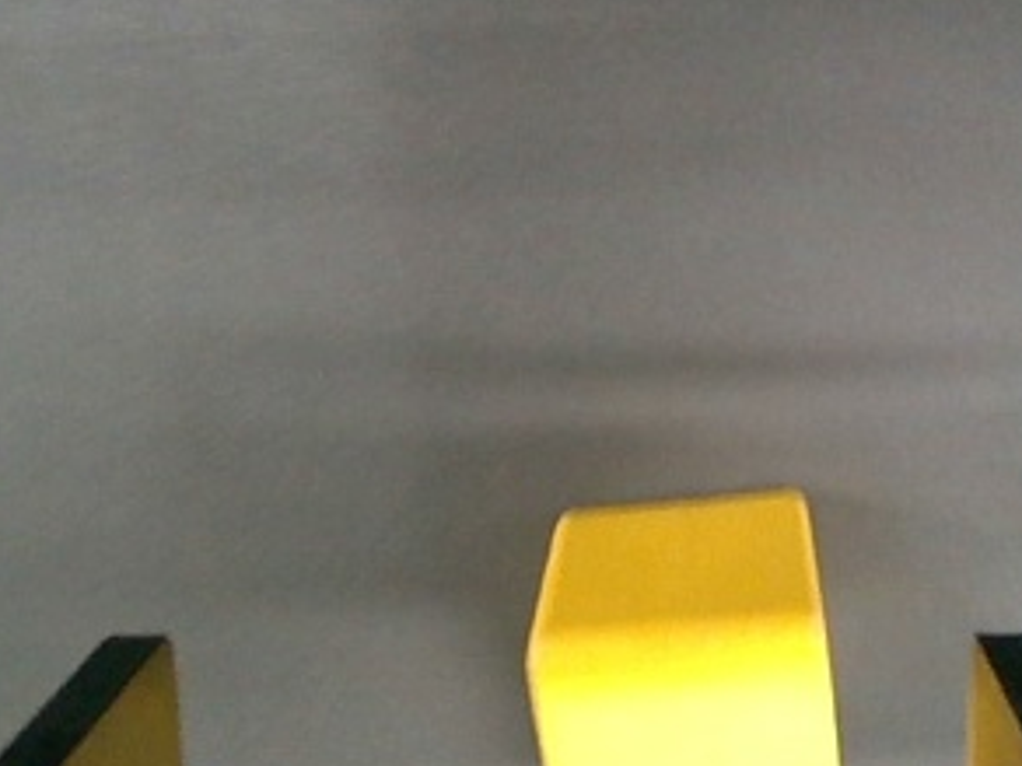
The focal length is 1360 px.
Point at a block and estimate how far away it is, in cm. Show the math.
Location: (691, 739)
Opposite edges: (533, 710), (836, 682)
Apparent span = √((836 − 533)² + (710 − 682)²) = 304 px
Physical span ≈ 5.1 cm
Distance = focal length × physical span / apparent span = 1360 × 5.1 / 304 = 22.8 cm
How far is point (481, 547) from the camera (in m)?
0.276
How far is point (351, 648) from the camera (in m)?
0.282
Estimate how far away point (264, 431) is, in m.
0.272
